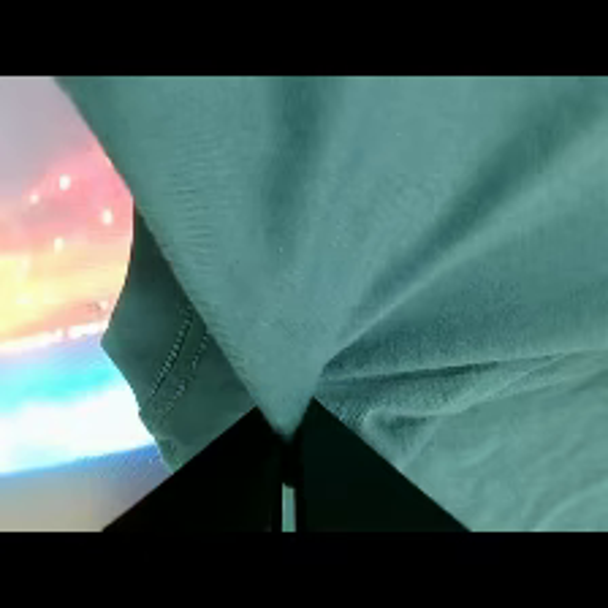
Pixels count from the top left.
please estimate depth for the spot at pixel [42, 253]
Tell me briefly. Looks like 20.2 cm.
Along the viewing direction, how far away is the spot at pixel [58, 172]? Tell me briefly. Looks like 19.0 cm.
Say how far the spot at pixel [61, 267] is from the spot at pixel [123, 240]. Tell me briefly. It comes to 2.3 cm.
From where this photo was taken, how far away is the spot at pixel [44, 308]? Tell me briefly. The spot at pixel [44, 308] sits about 21.1 cm away.
